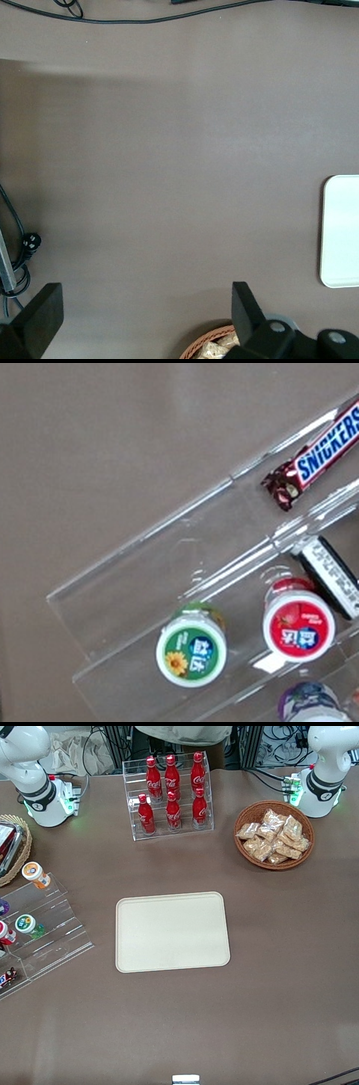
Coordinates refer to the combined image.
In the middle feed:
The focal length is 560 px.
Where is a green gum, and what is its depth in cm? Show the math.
Pixel: (193, 649)
Edges: (165, 677), (219, 623)
Size in pixels = √((219 − 165)² + (677 − 623)²) = 76 px
Physical size ≈ 6.0 cm
Distance = focal length × physical size ÷ size in pixels = 560 × 6.0 ÷ 76 = 44.2 cm
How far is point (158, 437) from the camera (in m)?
0.59
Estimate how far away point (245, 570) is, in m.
0.60
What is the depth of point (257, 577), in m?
0.60
